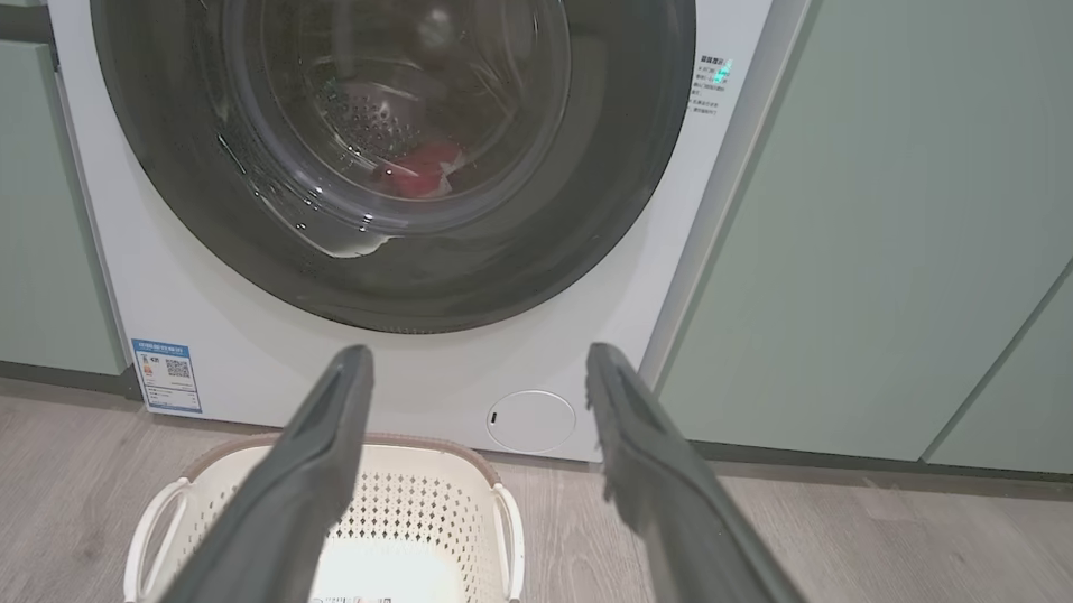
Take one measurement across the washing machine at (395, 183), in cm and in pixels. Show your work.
Actual size ≈ 60.9 cm
Endpoints: (83, 183), (705, 183)
Size in the image = 705 − 83 = 622 px
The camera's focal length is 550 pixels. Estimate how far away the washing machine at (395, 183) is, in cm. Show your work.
Distance from the camera = focal length × actual size / size in the image = 550 × 60.9 / 622 = 53.9 cm
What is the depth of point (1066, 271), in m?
0.60
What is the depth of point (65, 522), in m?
0.61
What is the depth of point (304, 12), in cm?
48.1
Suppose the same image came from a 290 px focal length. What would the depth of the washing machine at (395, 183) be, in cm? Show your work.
Distance from the camera = focal length × actual size / size in the image = 290 × 60.9 / 622 = 28.4 cm
